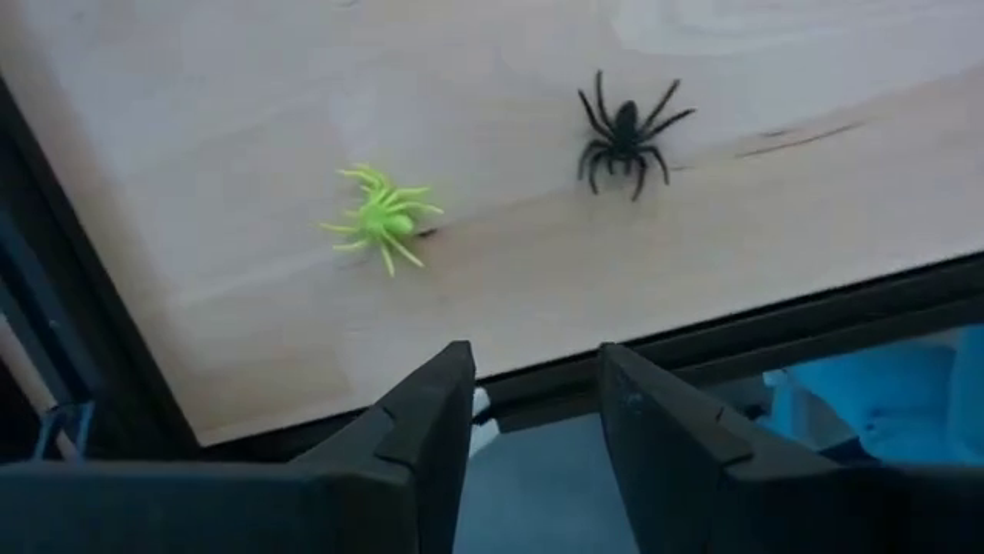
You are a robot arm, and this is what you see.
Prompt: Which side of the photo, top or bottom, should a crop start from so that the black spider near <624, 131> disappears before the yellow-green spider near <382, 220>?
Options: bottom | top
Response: top

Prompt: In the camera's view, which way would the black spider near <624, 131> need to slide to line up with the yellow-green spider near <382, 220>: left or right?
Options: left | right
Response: left

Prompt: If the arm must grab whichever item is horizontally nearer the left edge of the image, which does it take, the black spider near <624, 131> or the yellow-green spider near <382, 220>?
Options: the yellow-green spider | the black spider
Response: the yellow-green spider

